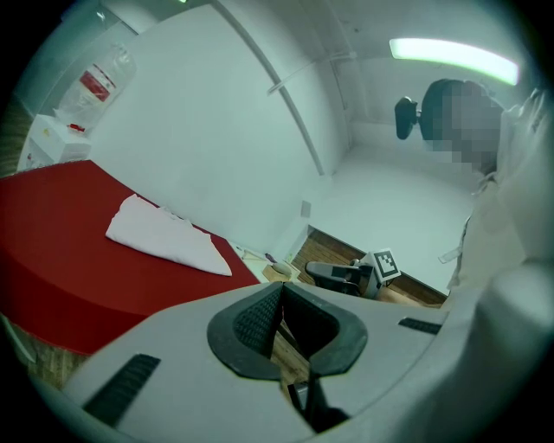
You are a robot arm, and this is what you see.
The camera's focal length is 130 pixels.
The distance between the camera and the spot at (x=252, y=225) comes out to 4.3 feet.
In the real scene, the spot at (x=375, y=154) and the spot at (x=319, y=115) are separated by 3.7 feet, point to point.
The distance separating the spot at (x=241, y=150) and the spot at (x=396, y=170) is roughly 6.4 feet.
